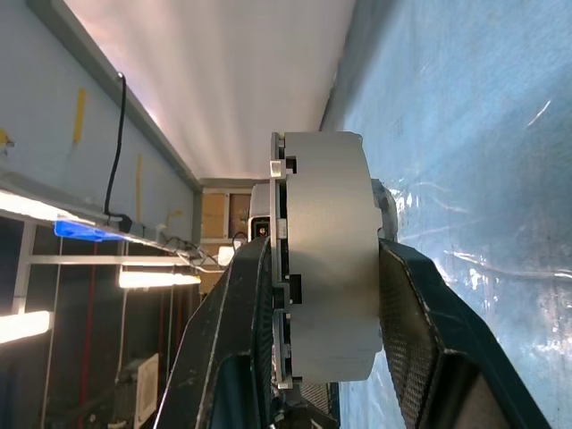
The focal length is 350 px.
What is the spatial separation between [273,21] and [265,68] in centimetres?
12.9

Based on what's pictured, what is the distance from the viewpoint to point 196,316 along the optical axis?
6.7 centimetres

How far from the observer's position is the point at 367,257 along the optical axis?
0.088 metres

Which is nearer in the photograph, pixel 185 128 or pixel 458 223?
pixel 458 223

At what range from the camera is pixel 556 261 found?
13.6 cm

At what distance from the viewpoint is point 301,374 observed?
0.096m

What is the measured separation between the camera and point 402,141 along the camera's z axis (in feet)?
1.002

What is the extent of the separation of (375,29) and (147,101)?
0.552 meters

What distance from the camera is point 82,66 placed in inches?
21.38

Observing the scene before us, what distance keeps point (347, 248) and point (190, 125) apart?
87.5 centimetres

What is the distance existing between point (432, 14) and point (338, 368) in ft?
0.846

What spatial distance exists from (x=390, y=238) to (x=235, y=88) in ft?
2.321

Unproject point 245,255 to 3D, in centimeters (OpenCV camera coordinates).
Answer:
(-0.8, 0.9, 8.2)

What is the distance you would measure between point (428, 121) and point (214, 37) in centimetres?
45.2

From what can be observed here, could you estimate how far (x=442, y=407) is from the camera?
0.062 meters

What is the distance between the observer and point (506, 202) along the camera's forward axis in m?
0.166

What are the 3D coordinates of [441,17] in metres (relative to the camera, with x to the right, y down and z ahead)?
(0.108, -0.134, 0.235)

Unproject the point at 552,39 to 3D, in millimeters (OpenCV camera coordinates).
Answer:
(110, -71, 142)

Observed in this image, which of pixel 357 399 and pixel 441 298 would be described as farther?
pixel 357 399

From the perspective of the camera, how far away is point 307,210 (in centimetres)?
9.1

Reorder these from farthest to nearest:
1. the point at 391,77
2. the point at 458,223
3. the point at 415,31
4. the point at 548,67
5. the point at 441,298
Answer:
the point at 391,77
the point at 415,31
the point at 458,223
the point at 548,67
the point at 441,298

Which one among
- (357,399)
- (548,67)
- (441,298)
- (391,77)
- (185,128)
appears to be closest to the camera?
(441,298)

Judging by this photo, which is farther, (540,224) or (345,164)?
(540,224)
